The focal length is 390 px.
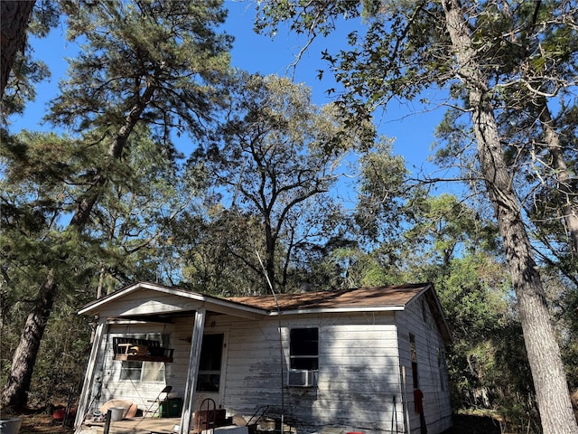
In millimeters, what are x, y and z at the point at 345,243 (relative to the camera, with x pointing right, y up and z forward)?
(2915, -1376, 20000)

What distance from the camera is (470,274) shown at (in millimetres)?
16672

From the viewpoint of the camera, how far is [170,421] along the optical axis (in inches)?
342

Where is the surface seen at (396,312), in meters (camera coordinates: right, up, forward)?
(2.38, -2.10, 8.55)

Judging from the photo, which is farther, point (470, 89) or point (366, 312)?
point (366, 312)

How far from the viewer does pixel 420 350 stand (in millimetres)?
10336

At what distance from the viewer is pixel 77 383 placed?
1491 centimetres

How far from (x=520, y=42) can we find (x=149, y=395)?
12.4m

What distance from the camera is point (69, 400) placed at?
1069 centimetres

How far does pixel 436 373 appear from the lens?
11820 millimetres

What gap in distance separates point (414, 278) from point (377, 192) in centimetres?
1168

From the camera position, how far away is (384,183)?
7.70 m

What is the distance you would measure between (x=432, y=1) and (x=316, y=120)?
1121 centimetres

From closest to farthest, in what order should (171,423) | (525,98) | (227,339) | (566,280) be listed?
(525,98) → (171,423) → (227,339) → (566,280)

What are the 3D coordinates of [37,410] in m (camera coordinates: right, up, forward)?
(-7.82, -5.99, 12.04)

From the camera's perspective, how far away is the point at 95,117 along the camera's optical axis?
14023 millimetres

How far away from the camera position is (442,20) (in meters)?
8.34

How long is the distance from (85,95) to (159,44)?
3.33 metres

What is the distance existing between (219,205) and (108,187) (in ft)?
29.7

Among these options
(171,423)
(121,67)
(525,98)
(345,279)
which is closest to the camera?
(525,98)

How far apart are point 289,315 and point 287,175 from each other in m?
11.6

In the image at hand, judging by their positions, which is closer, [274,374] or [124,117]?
[274,374]

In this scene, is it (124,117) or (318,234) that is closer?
(124,117)
